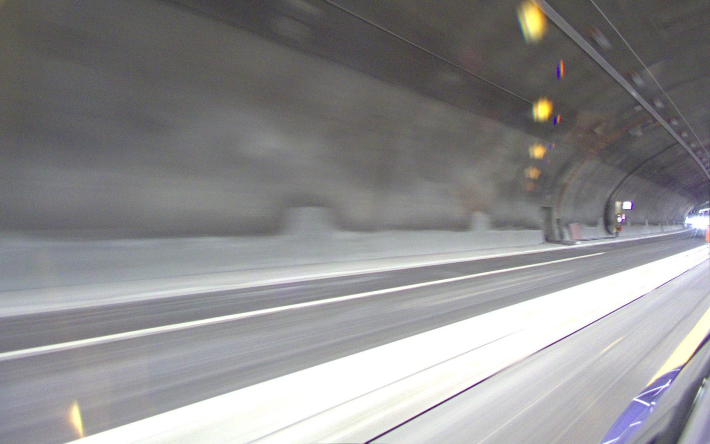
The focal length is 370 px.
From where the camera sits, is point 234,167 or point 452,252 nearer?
point 234,167

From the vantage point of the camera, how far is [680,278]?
375 inches

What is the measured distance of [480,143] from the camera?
15.6 meters

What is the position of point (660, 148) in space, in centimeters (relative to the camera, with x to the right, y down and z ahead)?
(2399, -510, 2836)

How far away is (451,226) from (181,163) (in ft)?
36.5

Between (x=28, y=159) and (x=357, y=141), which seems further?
(x=357, y=141)

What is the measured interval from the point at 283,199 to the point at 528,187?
15.4 meters

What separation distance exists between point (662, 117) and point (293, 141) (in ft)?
75.3

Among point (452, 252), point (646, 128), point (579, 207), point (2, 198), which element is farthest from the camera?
point (579, 207)

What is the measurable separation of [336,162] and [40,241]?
7452 millimetres

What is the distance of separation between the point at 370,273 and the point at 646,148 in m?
27.7

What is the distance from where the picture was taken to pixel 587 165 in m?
23.6

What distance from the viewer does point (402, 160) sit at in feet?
44.1

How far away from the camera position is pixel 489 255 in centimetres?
1501

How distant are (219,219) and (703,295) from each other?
10658 millimetres

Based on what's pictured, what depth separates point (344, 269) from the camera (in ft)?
33.6

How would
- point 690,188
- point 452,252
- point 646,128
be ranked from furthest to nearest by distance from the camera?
1. point 690,188
2. point 646,128
3. point 452,252

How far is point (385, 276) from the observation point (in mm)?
9353

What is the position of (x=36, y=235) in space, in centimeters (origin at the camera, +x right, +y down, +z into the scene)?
(-603, 33, 704)

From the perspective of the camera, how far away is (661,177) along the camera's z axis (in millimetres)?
37023

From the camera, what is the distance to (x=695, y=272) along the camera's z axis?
35.3 ft

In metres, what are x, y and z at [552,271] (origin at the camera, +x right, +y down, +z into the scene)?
(5.85, 1.50, 10.62)

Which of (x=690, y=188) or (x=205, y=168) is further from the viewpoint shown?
(x=690, y=188)
